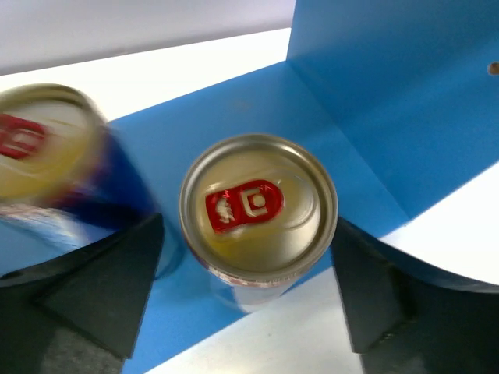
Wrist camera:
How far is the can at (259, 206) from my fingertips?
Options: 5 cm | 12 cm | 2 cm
5 cm
